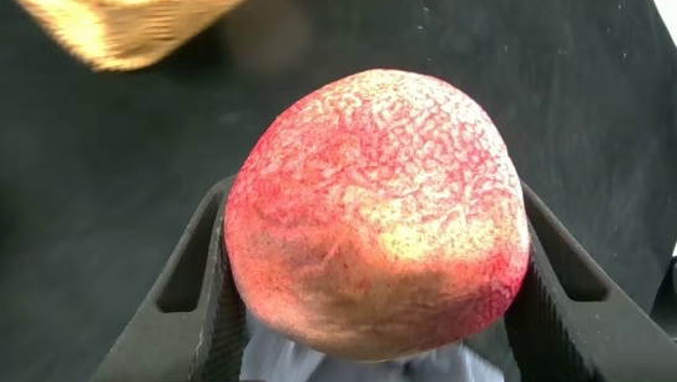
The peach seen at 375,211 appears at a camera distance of 2.8 in.
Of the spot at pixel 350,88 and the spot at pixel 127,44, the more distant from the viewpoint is the spot at pixel 127,44.
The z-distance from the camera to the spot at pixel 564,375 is 2.8 in.
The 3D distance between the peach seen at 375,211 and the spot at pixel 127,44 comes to 6.7 in.
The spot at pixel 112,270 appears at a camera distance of 7.2 in.
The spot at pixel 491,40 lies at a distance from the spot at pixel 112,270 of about 12.4 in.
